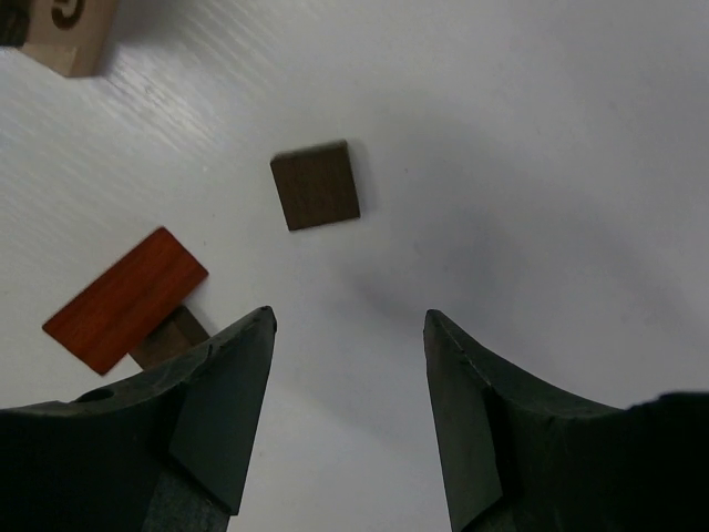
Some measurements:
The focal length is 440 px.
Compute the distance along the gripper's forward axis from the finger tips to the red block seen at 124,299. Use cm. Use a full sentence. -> Along the gripper's pointing direction, the red block seen at 124,299 lies ahead of the fingertips by 1.8 centimeters.
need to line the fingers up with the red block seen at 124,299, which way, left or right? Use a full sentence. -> Compared with the jaws, the red block seen at 124,299 is off to the left.
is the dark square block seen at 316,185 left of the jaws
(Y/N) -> Y
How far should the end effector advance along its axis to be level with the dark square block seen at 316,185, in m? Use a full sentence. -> Along where the gripper points, the separation between its tips and the dark square block seen at 316,185 is 0.048 meters.
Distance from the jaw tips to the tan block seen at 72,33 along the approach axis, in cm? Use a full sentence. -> The remaining forward travel before the fingers are even with the tan block seen at 72,33 is 5.9 centimeters.
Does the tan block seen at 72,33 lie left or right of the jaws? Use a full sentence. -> The lateral correction needed for the tan block seen at 72,33 is to the left.
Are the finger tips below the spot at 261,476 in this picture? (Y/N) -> N.
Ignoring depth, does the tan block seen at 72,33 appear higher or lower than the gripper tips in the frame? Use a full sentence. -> The tan block seen at 72,33 is higher in the frame.
